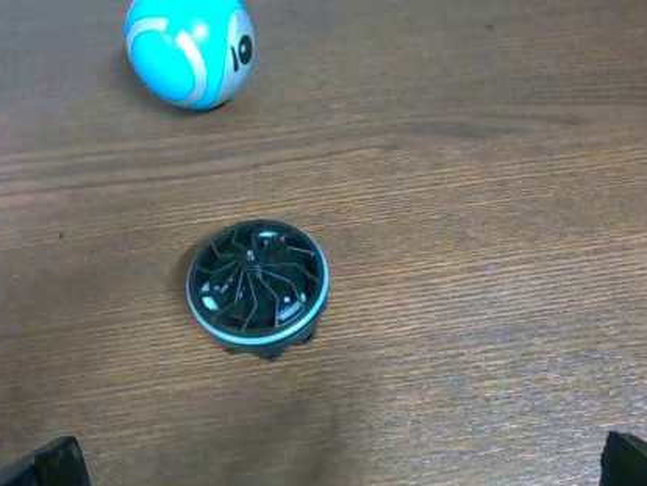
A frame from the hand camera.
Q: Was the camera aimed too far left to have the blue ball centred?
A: no
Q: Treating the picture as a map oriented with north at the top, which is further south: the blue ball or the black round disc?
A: the black round disc
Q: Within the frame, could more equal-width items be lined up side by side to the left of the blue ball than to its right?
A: no
